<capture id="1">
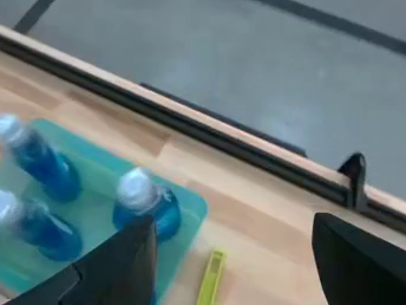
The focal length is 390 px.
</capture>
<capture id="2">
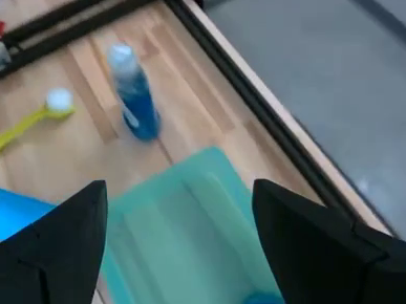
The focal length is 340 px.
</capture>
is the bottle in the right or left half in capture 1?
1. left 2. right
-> 1
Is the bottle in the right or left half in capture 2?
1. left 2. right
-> 1
